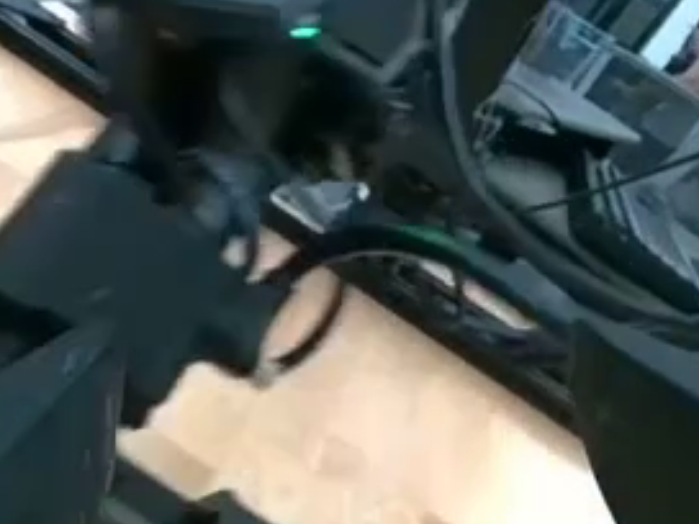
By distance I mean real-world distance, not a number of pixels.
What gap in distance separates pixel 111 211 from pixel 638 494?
0.120 m

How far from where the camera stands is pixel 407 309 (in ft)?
2.143

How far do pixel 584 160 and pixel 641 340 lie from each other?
3.510 feet

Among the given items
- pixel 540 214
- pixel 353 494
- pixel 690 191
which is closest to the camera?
pixel 353 494

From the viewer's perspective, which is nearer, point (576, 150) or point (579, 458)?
point (579, 458)

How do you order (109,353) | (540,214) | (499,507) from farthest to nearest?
(540,214), (499,507), (109,353)

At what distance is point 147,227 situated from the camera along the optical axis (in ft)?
0.582

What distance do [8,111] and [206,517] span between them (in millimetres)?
424

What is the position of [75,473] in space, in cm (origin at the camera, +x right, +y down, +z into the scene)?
(-2.9, 2.2, 8.8)

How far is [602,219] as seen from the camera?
90.2 centimetres

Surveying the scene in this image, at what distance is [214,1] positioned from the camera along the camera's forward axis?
0.183 metres

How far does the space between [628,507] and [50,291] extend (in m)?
0.117

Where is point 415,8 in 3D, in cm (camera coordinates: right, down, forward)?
(2.3, -9.1, 29.5)

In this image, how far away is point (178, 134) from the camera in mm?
212

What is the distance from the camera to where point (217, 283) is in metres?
0.182

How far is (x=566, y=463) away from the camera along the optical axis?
61.6 cm

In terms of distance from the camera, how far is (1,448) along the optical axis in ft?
0.227

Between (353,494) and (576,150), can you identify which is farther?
(576,150)

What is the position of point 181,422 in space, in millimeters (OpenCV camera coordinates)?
(-82, 77, 403)

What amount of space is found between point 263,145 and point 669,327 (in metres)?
0.492

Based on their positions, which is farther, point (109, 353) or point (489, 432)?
point (489, 432)

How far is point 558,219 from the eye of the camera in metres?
0.938

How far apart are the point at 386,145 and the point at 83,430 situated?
0.716ft
